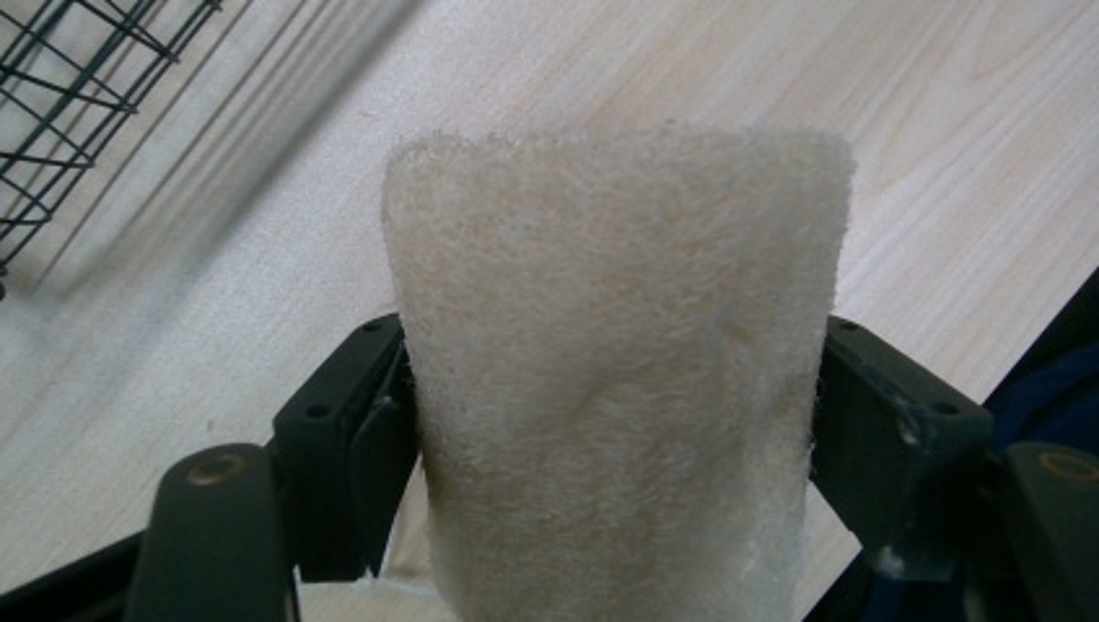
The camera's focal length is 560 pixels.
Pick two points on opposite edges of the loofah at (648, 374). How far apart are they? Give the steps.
Actual size ~ 5.5 cm
Endpoints: (416, 374), (815, 374)
Apparent size = 815 - 416 = 399 px
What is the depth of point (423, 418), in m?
0.080
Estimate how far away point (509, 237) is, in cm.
6.4
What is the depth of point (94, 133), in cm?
11.4
